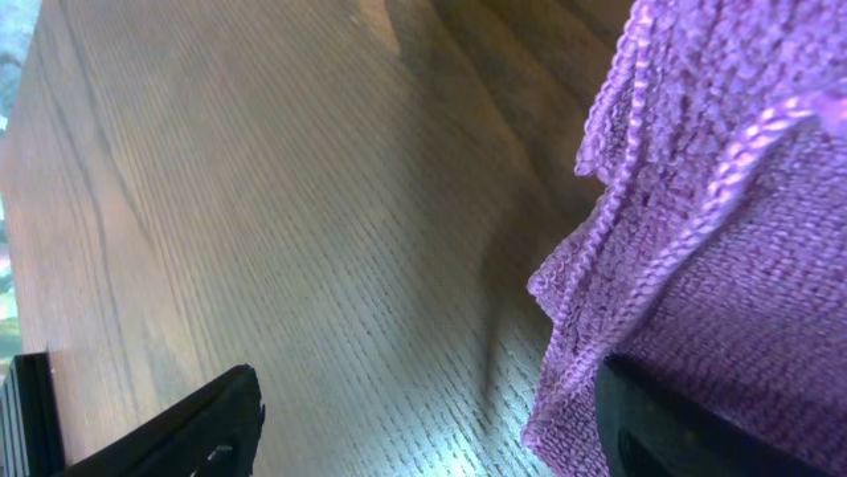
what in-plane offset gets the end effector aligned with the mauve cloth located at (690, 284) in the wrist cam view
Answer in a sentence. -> To point right at the mauve cloth located at (690, 284), I need to shift 2 inches to the right and 1 inch up.
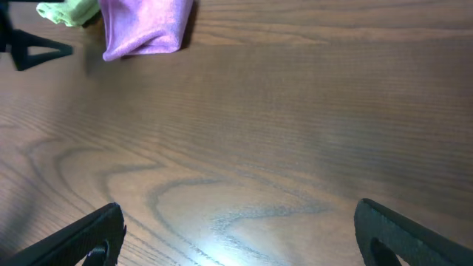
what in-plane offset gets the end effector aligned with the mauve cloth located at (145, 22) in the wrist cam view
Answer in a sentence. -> To point right at the mauve cloth located at (145, 22), I need to shift 5 inches to the left and 3 inches up.
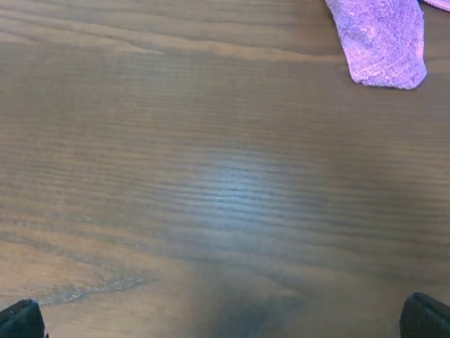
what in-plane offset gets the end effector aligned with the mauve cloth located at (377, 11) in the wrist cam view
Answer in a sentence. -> To point right at the mauve cloth located at (377, 11), I need to shift 5 inches to the right and 3 inches up.
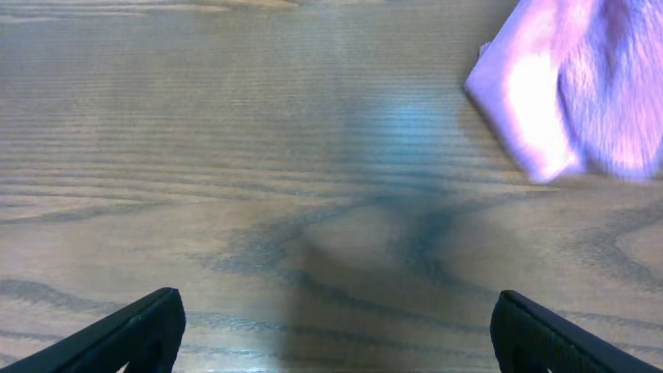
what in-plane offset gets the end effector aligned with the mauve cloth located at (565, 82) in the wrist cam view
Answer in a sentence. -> To point right at the mauve cloth located at (565, 82), I need to shift 6 inches to the right and 2 inches up.
